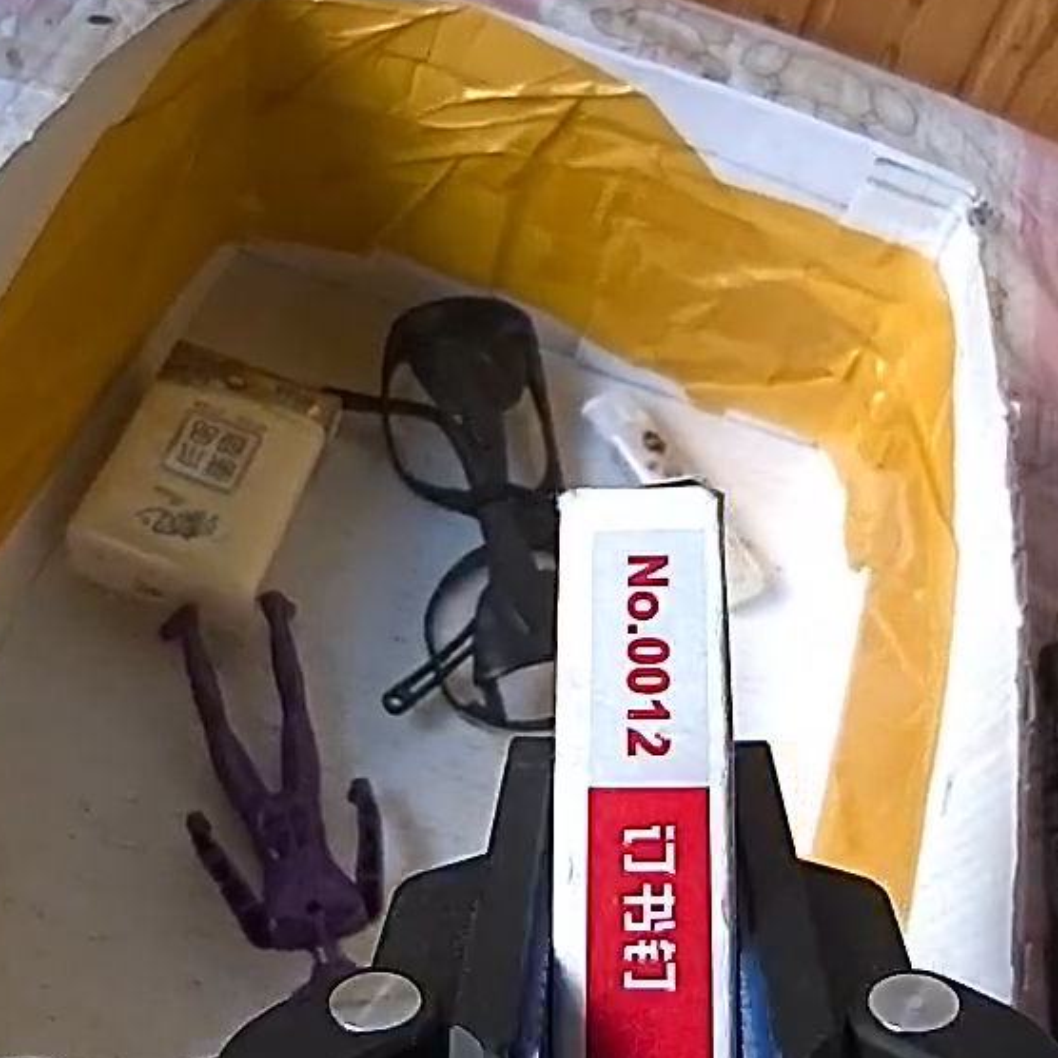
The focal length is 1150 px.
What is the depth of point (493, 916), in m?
0.085
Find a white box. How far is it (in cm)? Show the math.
Location: (640, 786)
Endpoints: (554, 888), (733, 888)
Size in the image = 733 - 554 = 179 px
Physical size ≈ 1.4 cm
Distance from the camera = focal length · physical size / size in the image = 1150 · 1.4 / 179 = 9.0 cm
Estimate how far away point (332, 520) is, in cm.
32.0
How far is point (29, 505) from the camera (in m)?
0.271
